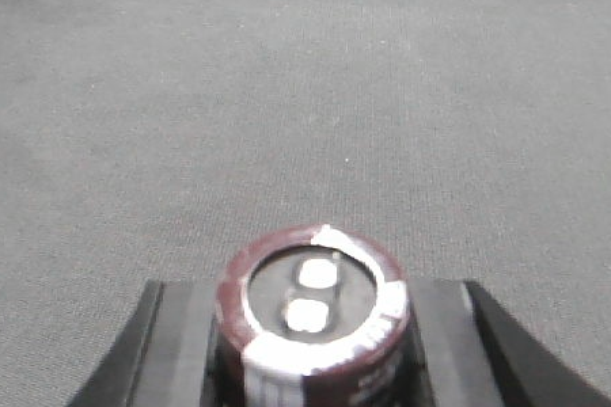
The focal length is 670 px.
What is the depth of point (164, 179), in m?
0.421
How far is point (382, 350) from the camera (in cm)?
9.2
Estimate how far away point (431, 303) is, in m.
0.103
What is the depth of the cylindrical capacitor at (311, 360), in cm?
9.3
